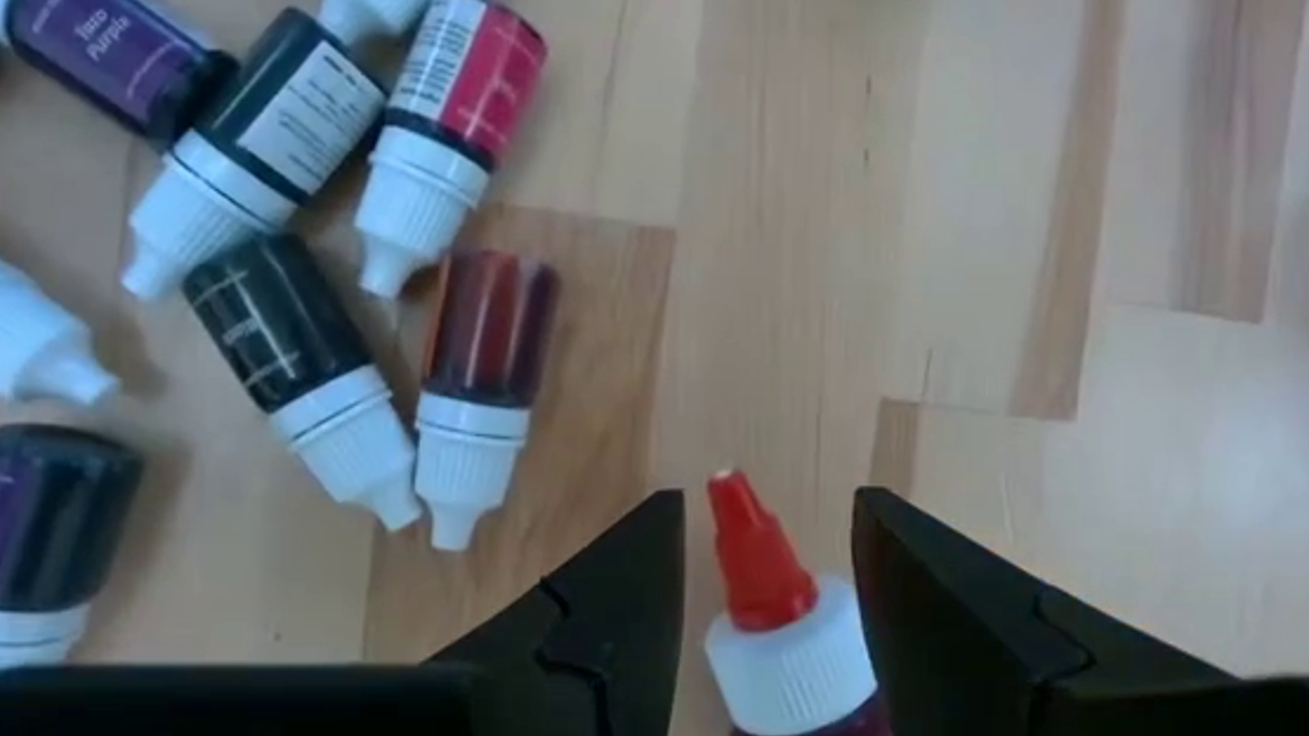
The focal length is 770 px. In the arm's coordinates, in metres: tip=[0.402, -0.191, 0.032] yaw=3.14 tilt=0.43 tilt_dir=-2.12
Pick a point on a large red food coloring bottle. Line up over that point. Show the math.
Large red food coloring bottle: pixel (786, 649)
Going straight down, the gripper lands at: (746, 512)
Gap right in the picture ≈ 0.004 m
Gap up in the picture ≈ -0.021 m
Picture right, in the arm's axes = (cos(yaw), sin(yaw)) = (cos(3.14), sin(3.14)) = (-1.000, 0.002)
Picture up, in the arm's axes = (-sin(yaw), cos(yaw)) = (-0.002, -1.000)
Move = gap right × picture right + gap up × picture up = 0.004 × (-1.000, 0.002) + (-0.021) × (-0.002, -1.000) = (-0.004, 0.021) m
Target = tip + move = (0.402, -0.191) + (-0.004, 0.021) = (0.398, -0.170) m
Length of the move = √((-0.004)² + 0.021²) = 0.021 m
Already lined up (within 0.02 m)? 0.021 ≥ 0.02, so no
